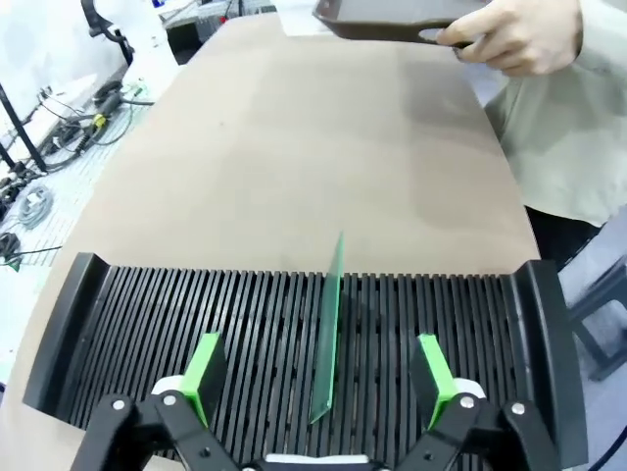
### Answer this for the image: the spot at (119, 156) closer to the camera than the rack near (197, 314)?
no

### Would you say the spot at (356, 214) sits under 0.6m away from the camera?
yes

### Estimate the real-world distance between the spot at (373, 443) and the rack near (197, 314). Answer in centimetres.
about 18.8cm

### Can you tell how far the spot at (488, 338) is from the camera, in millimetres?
about 258mm

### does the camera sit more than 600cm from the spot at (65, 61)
no

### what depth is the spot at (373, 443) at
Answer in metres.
about 0.226m

